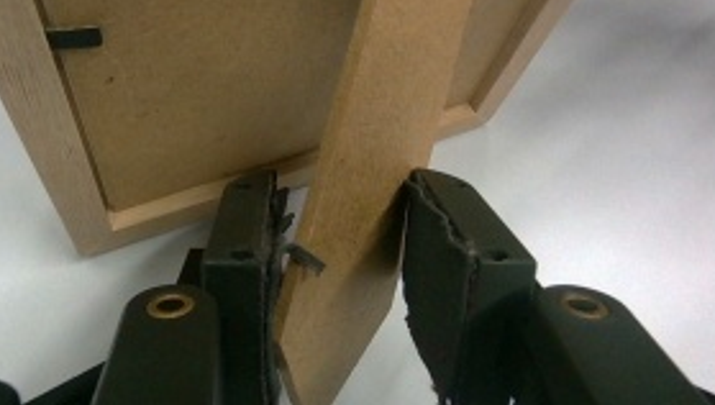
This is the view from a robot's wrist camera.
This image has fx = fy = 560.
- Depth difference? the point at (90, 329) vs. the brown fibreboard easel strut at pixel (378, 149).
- 35 mm
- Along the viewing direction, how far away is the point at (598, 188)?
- 171 mm
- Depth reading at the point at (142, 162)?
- 115 mm
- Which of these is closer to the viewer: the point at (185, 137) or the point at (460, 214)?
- the point at (460, 214)
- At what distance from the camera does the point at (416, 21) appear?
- 85 mm
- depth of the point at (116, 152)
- 104 mm
